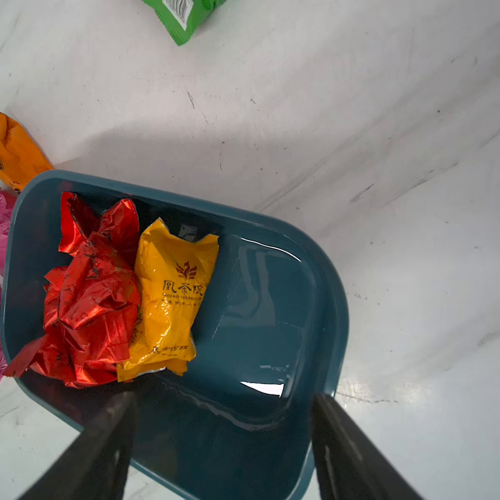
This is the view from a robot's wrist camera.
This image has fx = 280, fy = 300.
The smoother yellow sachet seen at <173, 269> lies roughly 9.9 cm from the fingertips.
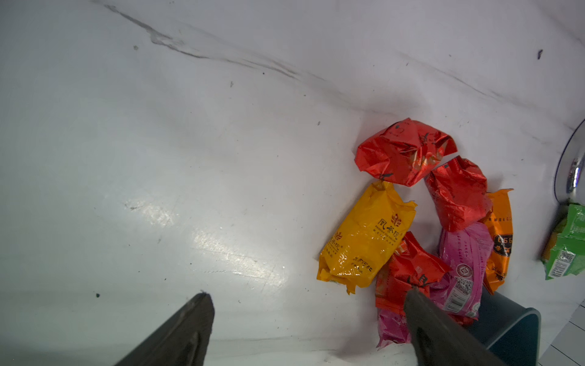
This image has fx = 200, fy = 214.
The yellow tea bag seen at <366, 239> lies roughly 11.6 cm from the fingertips.
